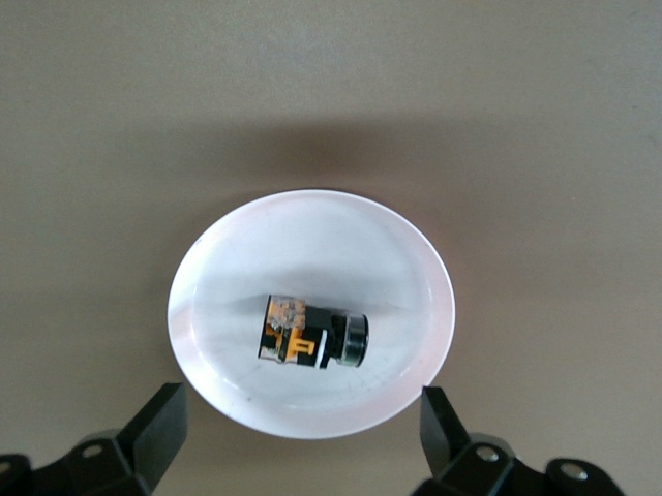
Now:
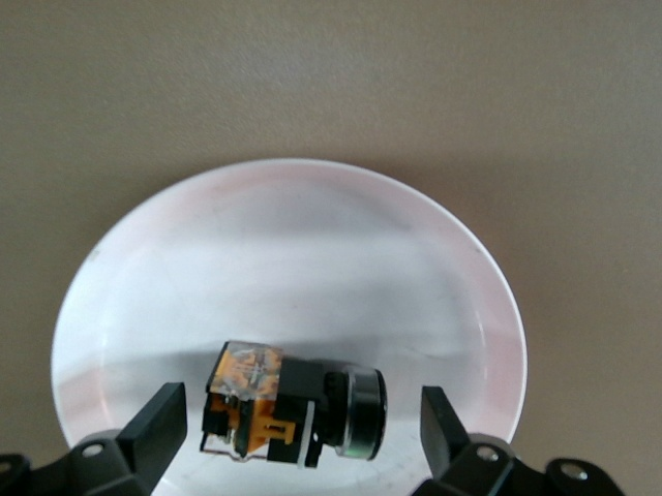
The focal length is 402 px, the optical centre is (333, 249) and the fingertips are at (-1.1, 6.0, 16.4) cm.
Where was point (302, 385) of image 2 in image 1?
[319, 321]
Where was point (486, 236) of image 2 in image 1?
[435, 238]
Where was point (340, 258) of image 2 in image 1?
[343, 246]
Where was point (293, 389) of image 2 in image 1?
[313, 323]
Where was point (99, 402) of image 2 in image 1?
[190, 329]
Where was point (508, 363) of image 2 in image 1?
[444, 317]
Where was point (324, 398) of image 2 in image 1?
[332, 329]
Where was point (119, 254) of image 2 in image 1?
[208, 241]
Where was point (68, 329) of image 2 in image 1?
[177, 284]
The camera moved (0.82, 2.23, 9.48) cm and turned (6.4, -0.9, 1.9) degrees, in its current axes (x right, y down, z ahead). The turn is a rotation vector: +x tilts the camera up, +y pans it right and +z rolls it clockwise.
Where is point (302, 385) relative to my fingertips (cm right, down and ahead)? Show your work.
In image 1: (319, 321)
Lens distortion: small
With the camera's turn undone = (319, 321) rotated by (-6.4, 0.9, -1.9) degrees = (328, 369)
Parallax in x = 328 - 302 = 26 px
Pixels from centre = 328 - 333 = -5 px
Depth = (focal length * move right - pixels from centre * move ahead) / parallax = (402 * 0.82 - (-5) * 9.48) / 26 = (329.64 - (-47.4)) / 26 = 377.04 / 26 = 14.5 cm
Right of the camera = (x - centre x) * depth / focal length = (302 - 333) * 14.5 / 402 = -1.1 cm
Down from the camera = (y - centre y) * depth / focal length = (385 - 249) * 14.5 / 402 = 4.9 cm
From the fingertips = (right, down, depth) - fingertips = (-1.1, 4.9, 14.5) - (-1.1, 6.0, 16.4) = (0.0, -1.1, -1.9) cm
Would closing now pinch that exact spot? maybe
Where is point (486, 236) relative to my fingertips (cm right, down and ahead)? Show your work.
In image 1: (435, 238)
Lens distortion: small
With the camera's turn undone = (435, 238) rotated by (-6.4, 0.9, -1.9) degrees = (442, 280)
Parallax in x = 442 - 486 = -44 px
Pixels from centre = 442 - 333 = 109 px
Depth = (focal length * move right - pixels from centre * move ahead) / parallax = (402 * 0.82 - 109 * 9.48) / (-44) = (329.64 - 1033.32) / (-44) = -703.68 / (-44) = 16.0 cm
Right of the camera = (x - centre x) * depth / focal length = (486 - 333) * 16.0 / 402 = 6.1 cm
Down from the camera = (y - centre y) * depth / focal length = (236 - 249) * 16.0 / 402 = -0.5 cm
From the fingertips = (right, down, depth) - fingertips = (6.1, -0.5, 16.0) - (-1.1, 6.0, 16.4) = (7.2, -6.5, -0.4) cm
Would closing now pinch that exact spot? no
